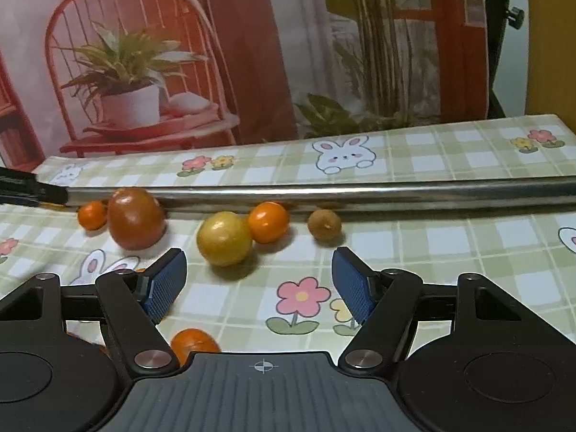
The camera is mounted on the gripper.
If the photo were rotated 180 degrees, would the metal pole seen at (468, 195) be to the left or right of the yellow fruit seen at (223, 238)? left
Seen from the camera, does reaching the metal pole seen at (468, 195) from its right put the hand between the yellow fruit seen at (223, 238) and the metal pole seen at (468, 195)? no
